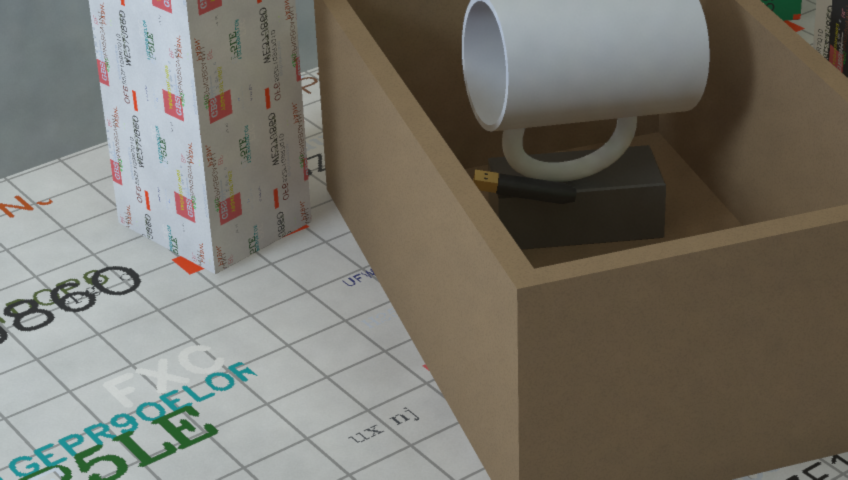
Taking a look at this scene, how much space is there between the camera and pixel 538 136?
1.078 m

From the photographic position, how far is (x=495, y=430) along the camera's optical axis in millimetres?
828

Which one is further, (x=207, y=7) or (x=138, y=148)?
(x=138, y=148)

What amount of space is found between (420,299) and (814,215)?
0.652 ft

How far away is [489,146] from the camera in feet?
3.513

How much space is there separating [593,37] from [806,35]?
32.0 centimetres

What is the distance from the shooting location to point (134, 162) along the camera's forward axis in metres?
1.006

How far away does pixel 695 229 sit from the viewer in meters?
1.012

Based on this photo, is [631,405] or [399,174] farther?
[399,174]

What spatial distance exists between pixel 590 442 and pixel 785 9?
49.1 centimetres

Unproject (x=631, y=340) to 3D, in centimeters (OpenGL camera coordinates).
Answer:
(8.3, -4.0, -78.9)

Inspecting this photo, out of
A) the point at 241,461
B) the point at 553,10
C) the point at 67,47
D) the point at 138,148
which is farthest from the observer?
the point at 67,47

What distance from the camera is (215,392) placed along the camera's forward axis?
35.88 inches

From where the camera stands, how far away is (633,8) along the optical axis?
36.86 inches

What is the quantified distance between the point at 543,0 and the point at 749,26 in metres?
0.106

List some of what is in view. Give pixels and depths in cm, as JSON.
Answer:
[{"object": "block", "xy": [596, 206], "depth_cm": 99.1}]

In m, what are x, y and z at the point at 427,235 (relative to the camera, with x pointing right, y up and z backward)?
(0.002, 0.002, -0.875)

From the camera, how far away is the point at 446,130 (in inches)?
41.63
